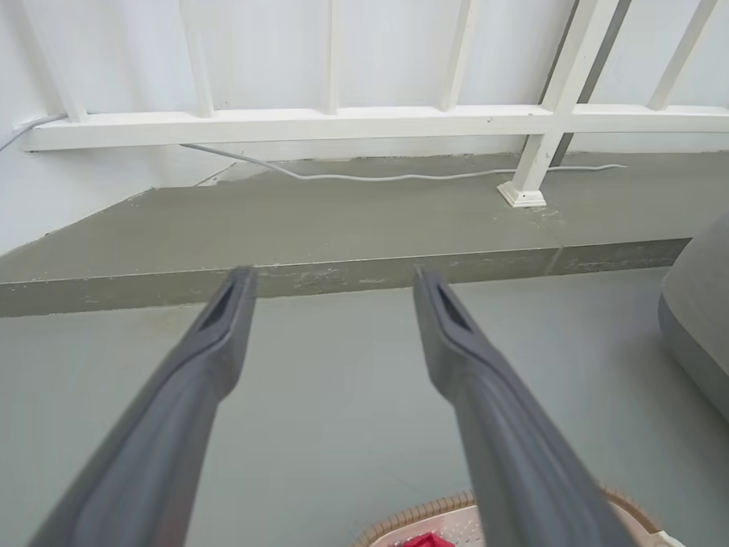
Looking at this photo, what's the depth of the spot at column 539, row 57 in cm? Just the number. 88.1
Identify the one closer to the camera: the spot at column 482, row 387 or the spot at column 423, row 84. spot at column 482, row 387
does the spot at column 174, row 237 sit closer to the lens than the spot at column 728, row 220 does
Yes or no? No.
Tell me the depth offset from the spot at column 686, row 288 to the spot at column 653, row 83. Give it in cm. Just the number. 35.1
What is the Euclidean distance between the spot at column 728, row 220 and the spot at column 539, row 57 in cm? Just the number. 55.0
What's the spatial distance between the spot at column 174, row 237 and the spot at column 686, row 288 in cm? Just the number. 77.5
Give the 3D distance separating the spot at column 423, row 84 and the spot at column 653, row 83. Give it in cm. Just the number. 52.9
